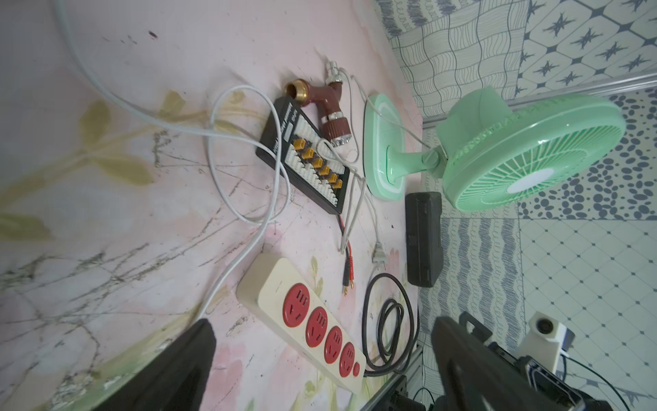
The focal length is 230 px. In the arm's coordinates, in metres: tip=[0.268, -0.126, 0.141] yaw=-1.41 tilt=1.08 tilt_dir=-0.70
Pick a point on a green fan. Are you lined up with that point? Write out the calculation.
Green fan: pixel (507, 153)
Spot straight below the gripper: (183, 290)
Offset right in the picture: about 0.277 m
Offset up in the picture: about 0.129 m
Picture right, in the arm's axes = (cos(yaw), sin(yaw)) = (cos(-1.41), sin(-1.41)) = (0.160, -0.987)
Picture up, in the arm's axes = (-sin(yaw), cos(yaw)) = (0.987, 0.160)
Move = offset right * picture right + offset up * picture up = 0.277 * (0.160, -0.987) + 0.129 * (0.987, 0.160) = (0.172, -0.253) m
New position = tip + move = (0.268, -0.126) + (0.172, -0.253) = (0.440, -0.379) m
Length of the move = sqrt(0.172^2 + (-0.253)^2) = 0.306 m
Lined up (within 0.02 m)? 0.306 >= 0.02, so no
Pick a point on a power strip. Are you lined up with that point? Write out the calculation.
Power strip: pixel (274, 291)
Spot straight below the gripper: (183, 290)
Offset right in the picture: about 0.063 m
Offset up in the picture: about -0.010 m
Picture right, in the arm's axes = (cos(yaw), sin(yaw)) = (cos(-1.41), sin(-1.41)) = (0.160, -0.987)
Picture up, in the arm's axes = (-sin(yaw), cos(yaw)) = (0.987, 0.160)
Move = offset right * picture right + offset up * picture up = 0.063 * (0.160, -0.987) + (-0.010) * (0.987, 0.160) = (0.000, -0.064) m
New position = tip + move = (0.268, -0.126) + (0.000, -0.064) = (0.268, -0.190) m
Length of the move = sqrt(0.000^2 + (-0.064)^2) = 0.064 m
Lined up (within 0.02 m)? 0.064 >= 0.02, so no
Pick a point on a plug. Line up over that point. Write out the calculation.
Plug: pixel (379, 259)
Spot straight below the gripper: (183, 290)
Offset right in the picture: about 0.342 m
Offset up in the picture: about -0.007 m (measured in the arm's xy plane; from this camera angle, the point appears above the landing spot)
Picture right, in the arm's axes = (cos(yaw), sin(yaw)) = (cos(-1.41), sin(-1.41)) = (0.160, -0.987)
Picture up, in the arm's axes = (-sin(yaw), cos(yaw)) = (0.987, 0.160)
Move = offset right * picture right + offset up * picture up = 0.342 * (0.160, -0.987) + (-0.007) * (0.987, 0.160) = (0.048, -0.339) m
New position = tip + move = (0.268, -0.126) + (0.048, -0.339) = (0.316, -0.465) m
Length of the move = sqrt(0.048^2 + (-0.339)^2) = 0.342 m
Lined up to begin with (within 0.02 m)? 0.342 >= 0.02, so no
